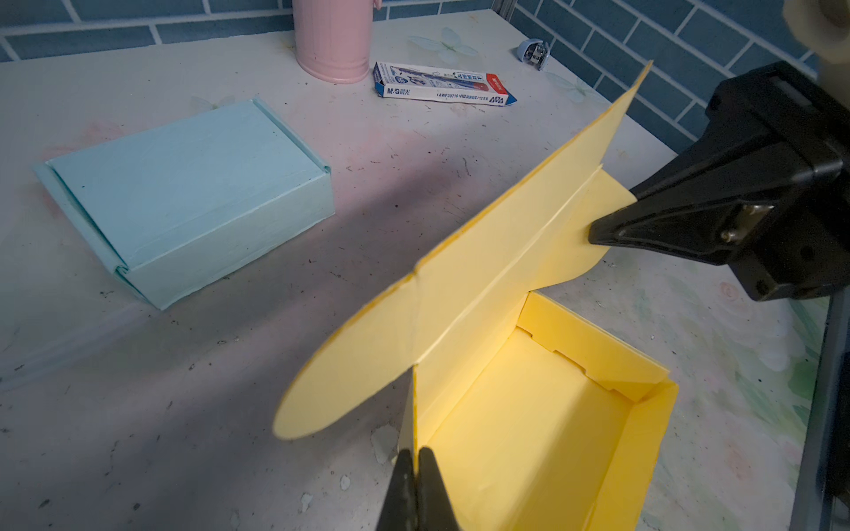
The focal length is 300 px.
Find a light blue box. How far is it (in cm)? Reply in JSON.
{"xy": [184, 198], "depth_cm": 20.5}
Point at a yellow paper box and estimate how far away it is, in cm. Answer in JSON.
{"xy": [541, 406], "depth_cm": 23.2}
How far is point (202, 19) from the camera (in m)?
0.368
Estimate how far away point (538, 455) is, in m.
0.214
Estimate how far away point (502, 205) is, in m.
0.093
